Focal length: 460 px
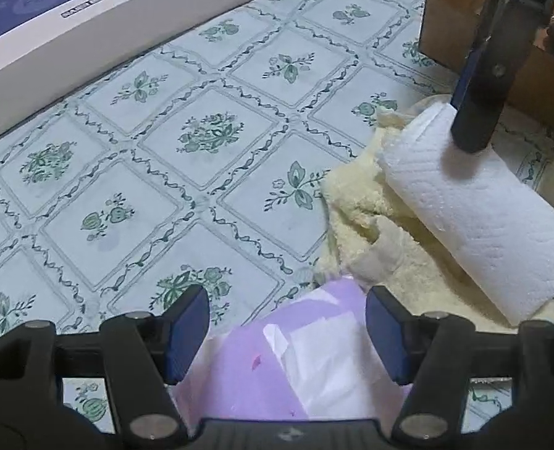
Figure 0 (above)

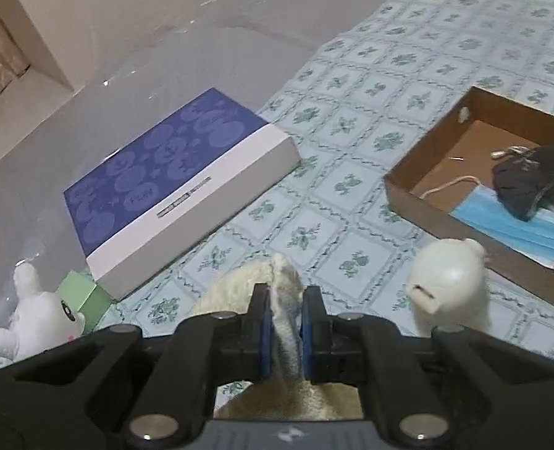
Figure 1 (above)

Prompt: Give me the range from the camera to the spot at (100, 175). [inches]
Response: 31.6 inches

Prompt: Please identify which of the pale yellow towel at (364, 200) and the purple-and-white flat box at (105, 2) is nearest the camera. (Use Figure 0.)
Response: The pale yellow towel

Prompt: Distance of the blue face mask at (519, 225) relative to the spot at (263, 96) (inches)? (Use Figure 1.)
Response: 22.2 inches

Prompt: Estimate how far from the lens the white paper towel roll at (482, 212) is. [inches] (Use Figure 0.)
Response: 8.3 inches

